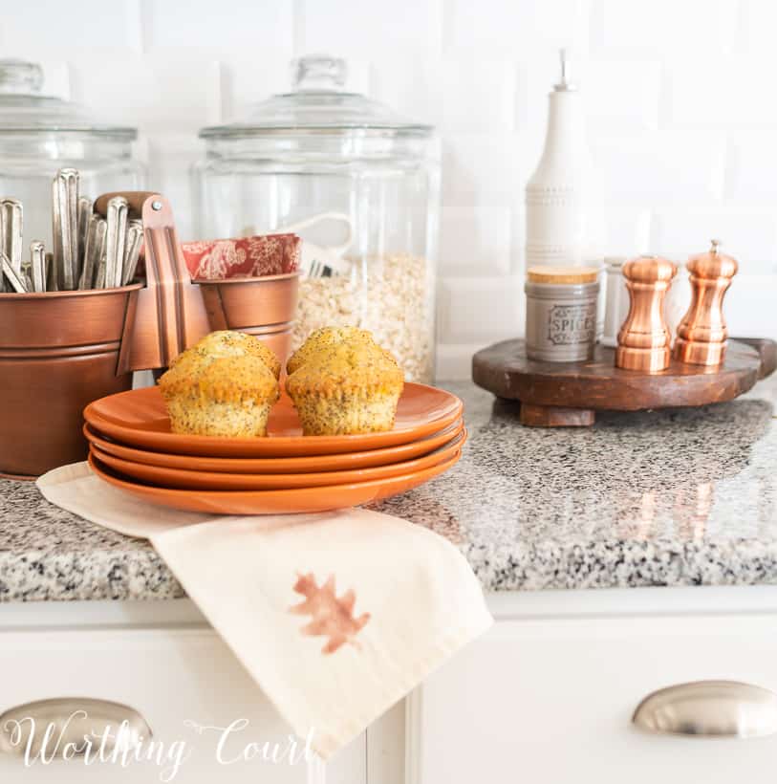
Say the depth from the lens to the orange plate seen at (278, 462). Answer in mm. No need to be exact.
892
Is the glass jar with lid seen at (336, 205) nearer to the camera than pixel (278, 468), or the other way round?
pixel (278, 468)
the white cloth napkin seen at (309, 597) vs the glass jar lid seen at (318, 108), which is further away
glass jar lid
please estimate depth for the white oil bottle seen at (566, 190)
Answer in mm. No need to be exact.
1195
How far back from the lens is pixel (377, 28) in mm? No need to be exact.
1277
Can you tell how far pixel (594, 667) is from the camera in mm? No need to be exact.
902
